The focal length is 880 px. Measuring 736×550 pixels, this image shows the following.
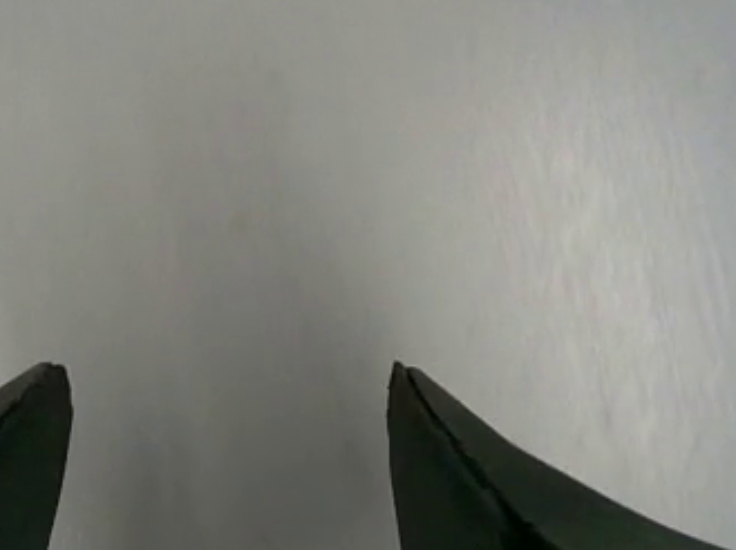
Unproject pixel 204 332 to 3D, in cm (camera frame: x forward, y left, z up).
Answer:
(27.2, 5.2, -1.8)

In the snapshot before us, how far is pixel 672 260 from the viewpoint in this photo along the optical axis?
262 millimetres

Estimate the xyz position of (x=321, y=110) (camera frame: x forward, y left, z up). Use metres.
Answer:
(0.273, 0.015, 0.051)

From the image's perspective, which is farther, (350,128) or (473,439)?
(350,128)

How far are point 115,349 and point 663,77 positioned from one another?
18.5 centimetres

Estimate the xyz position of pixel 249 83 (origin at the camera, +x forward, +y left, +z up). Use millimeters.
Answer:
(275, 38, 60)

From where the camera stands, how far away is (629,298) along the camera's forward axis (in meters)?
0.262

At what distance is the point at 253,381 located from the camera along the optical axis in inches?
10.64

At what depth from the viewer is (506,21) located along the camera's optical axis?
0.269 meters

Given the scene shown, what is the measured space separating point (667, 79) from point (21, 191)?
0.666 feet

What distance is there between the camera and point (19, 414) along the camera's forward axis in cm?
11.3

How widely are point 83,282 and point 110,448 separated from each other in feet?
0.177

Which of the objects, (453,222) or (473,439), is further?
(453,222)

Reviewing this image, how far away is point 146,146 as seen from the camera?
27.7cm

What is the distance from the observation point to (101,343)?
0.275 m

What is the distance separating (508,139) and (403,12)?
5.1 cm

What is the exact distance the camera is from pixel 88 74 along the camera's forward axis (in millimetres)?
279

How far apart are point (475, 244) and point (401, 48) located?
6.4cm

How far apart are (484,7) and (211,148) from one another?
0.093 metres

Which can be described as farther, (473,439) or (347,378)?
(347,378)

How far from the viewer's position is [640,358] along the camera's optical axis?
0.858 ft
